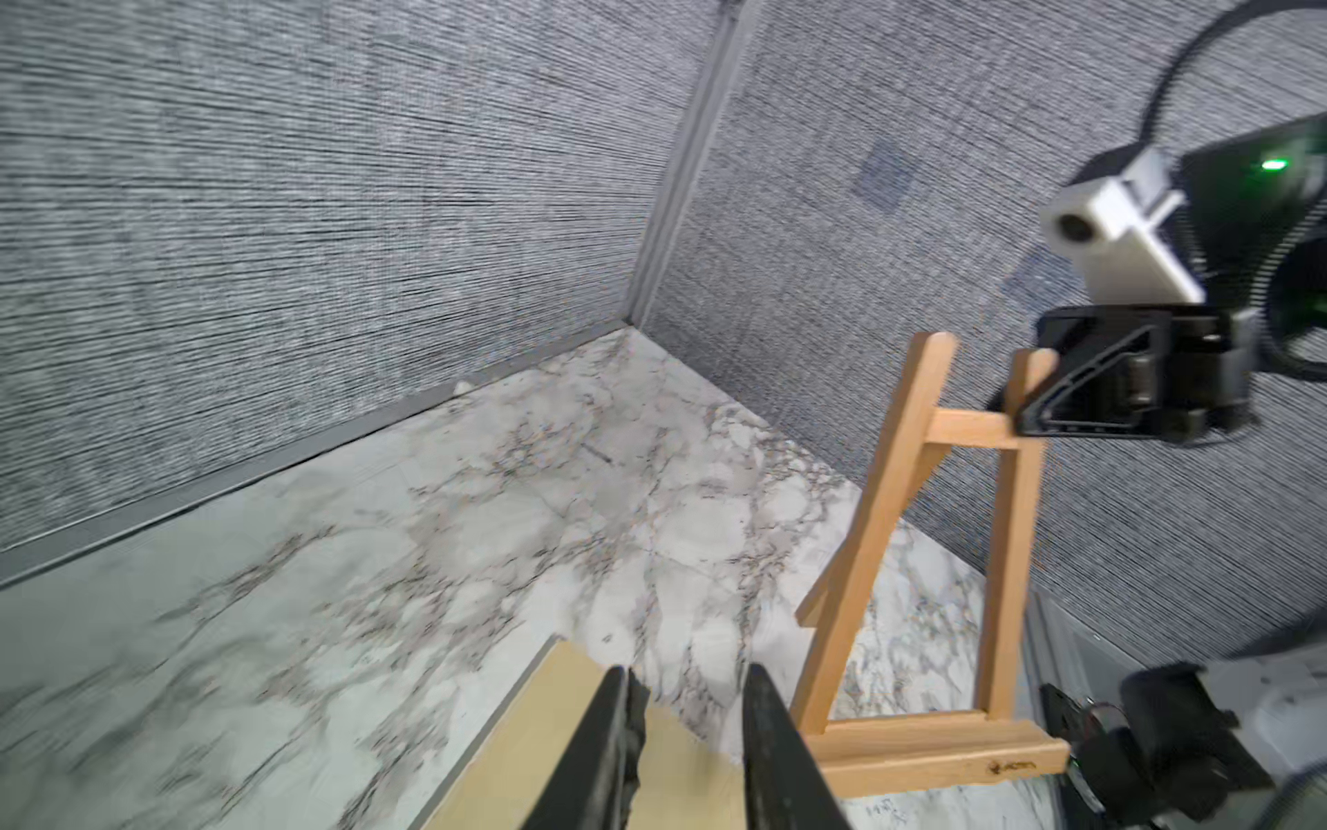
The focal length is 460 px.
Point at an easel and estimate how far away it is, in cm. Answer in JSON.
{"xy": [896, 753], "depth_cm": 25.6}
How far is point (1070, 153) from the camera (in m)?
0.524
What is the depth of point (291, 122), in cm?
29.4
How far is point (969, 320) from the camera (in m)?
0.621
